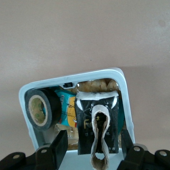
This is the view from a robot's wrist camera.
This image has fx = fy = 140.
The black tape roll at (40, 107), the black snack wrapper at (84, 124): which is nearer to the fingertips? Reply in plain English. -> The black snack wrapper sits closer.
